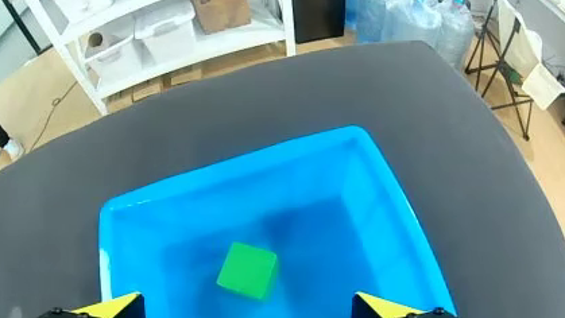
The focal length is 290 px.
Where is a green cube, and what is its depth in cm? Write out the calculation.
Location: (247, 274)
Opposite edges: (224, 262), (272, 278)
Size in the image = √((272 - 224)² + (278 - 262)²) = 51 px
Physical size ≈ 3.1 cm
Distance from the camera = focal length × physical size / size in the image = 290 × 3.1 / 51 = 17.6 cm
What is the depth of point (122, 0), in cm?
96.2
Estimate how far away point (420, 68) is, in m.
0.28
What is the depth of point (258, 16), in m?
1.39
